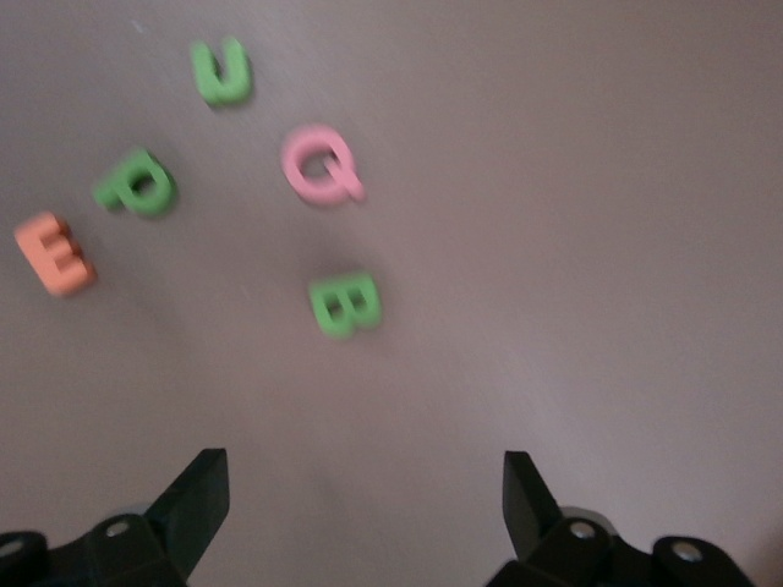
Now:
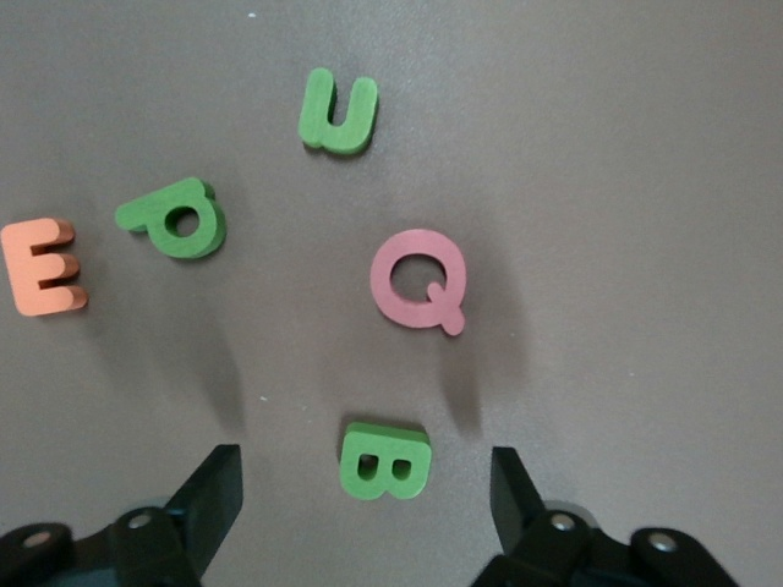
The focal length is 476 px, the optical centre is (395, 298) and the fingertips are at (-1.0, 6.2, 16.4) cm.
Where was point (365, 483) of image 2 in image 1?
[339, 325]
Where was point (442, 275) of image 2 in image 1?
[334, 157]
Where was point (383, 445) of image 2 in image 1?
[339, 288]
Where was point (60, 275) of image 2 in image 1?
[70, 254]
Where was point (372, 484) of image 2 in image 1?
[345, 324]
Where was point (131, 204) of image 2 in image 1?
[101, 183]
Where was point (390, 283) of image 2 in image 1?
[303, 177]
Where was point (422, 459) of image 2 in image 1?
[370, 289]
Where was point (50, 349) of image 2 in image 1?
[81, 320]
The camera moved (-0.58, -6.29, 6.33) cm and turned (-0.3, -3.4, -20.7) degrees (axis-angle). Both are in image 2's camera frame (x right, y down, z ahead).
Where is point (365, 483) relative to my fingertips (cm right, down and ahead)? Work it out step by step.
In image 1: (339, 325)
Lens distortion: small
Corrected for the turn = (339, 325) rotated by (0.3, 3.4, 20.7) degrees = (361, 306)
Shift in y = 306 − 483 = -177 px
Pixels from centre = 306 − 298 = 8 px
Depth = (focal length × move down − pixels from centre × move ahead) / shift = (476 × (-6.29) − 8 × 6.33) / (-177) = (-2994.04 − 50.64) / (-177) = -3044.68 / (-177) = 17.2 cm
Right of the camera = (x − centre x) × depth / focal length = (365 − 395) × 17.2 / 476 = -1.1 cm
Down from the camera = (y − centre y) × depth / focal length = (483 − 298) × 17.2 / 476 = 6.7 cm
From the fingertips = (right, down, depth) − fingertips = (-1.1, 6.7, 17.2) − (-1.0, 6.2, 16.4) = (-0.1, 0.5, 0.8) cm
Between the fingers? maybe
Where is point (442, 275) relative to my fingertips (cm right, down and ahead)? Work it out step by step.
In image 1: (334, 157)
Lens distortion: small
Corrected for the turn = (334, 157) rotated by (0.3, 3.4, 20.7) degrees = (416, 147)
Shift in y = 147 − 275 = -128 px
Pixels from centre = 147 − 298 = -151 px
Depth = (focal length × move down − pixels from centre × move ahead) / shift = (476 × (-6.29) − (-151) × 6.33) / (-128) = (-2994.04 − (-955.83)) / (-128) = -2038.21 / (-128) = 15.9 cm
Right of the camera = (x − centre x) × depth / focal length = (442 − 395) × 15.9 / 476 = 1.6 cm
Down from the camera = (y − centre y) × depth / focal length = (275 − 298) × 15.9 / 476 = -0.8 cm
From the fingertips = (right, down, depth) − fingertips = (1.6, -0.8, 15.9) − (-1.0, 6.2, 16.4) = (2.6, -7.0, -0.5) cm
Between the fingers? no
